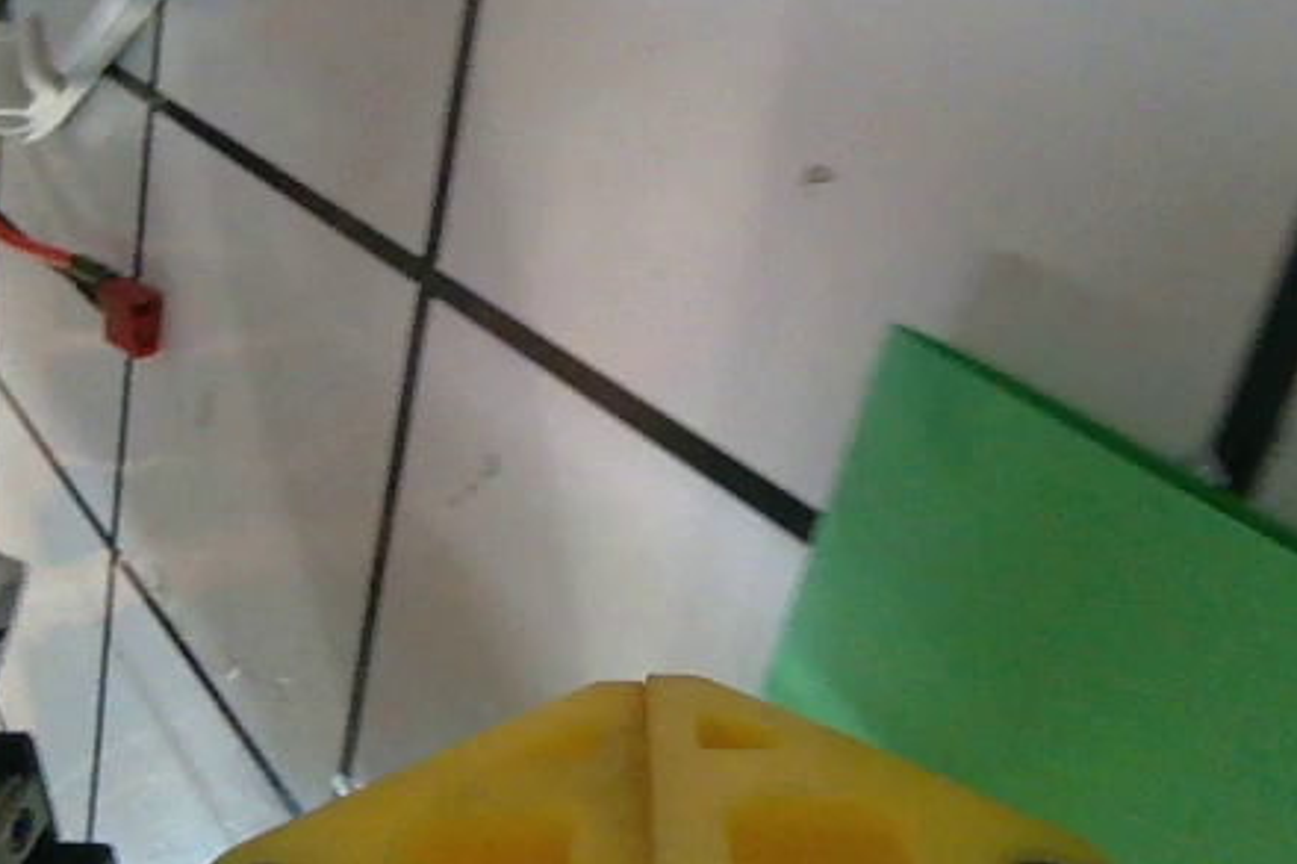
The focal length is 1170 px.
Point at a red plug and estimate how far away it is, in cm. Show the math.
Location: (131, 302)
Edges: (128, 278), (128, 352)
Apparent size = 352 − 278 = 74 px
Actual size ≈ 1.4 cm
Distance from the camera = focal length × actual size / apparent size = 1170 × 1.4 / 74 = 22.1 cm
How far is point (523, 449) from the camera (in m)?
0.142
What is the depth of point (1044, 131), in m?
0.090
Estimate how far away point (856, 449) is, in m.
0.102
